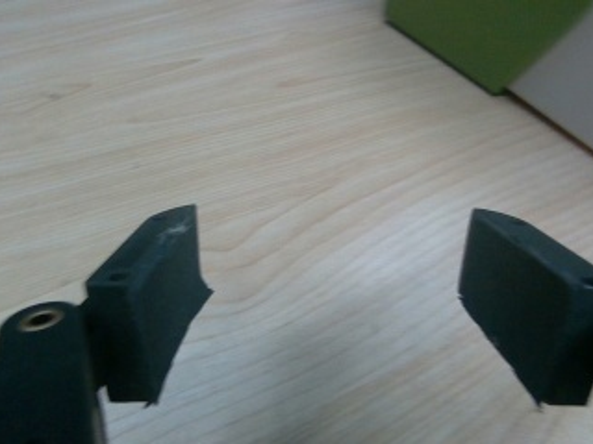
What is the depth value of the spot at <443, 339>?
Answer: 5.8 in.
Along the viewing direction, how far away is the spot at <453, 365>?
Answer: 5.5 in.
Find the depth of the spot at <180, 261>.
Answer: 3.5 in.
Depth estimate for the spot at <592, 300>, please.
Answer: 2.7 in.
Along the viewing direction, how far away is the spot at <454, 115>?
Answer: 9.2 in.
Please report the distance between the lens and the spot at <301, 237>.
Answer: 7.0 in.
